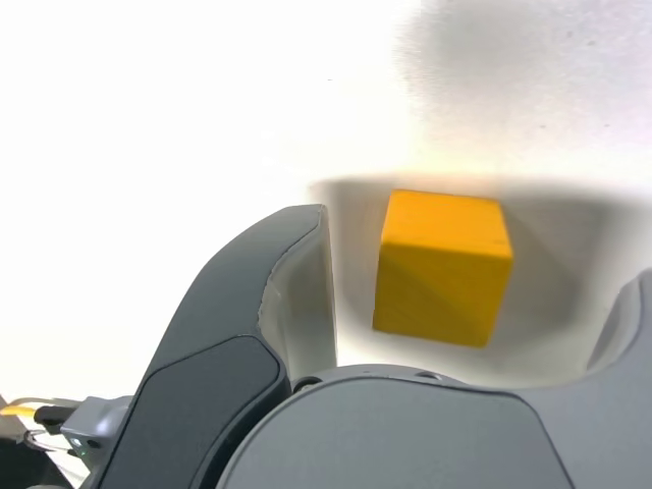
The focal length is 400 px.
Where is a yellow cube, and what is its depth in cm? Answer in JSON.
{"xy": [443, 266], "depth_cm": 12.3}
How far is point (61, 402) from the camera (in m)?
0.326
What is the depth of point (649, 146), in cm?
12.9
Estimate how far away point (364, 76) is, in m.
0.140
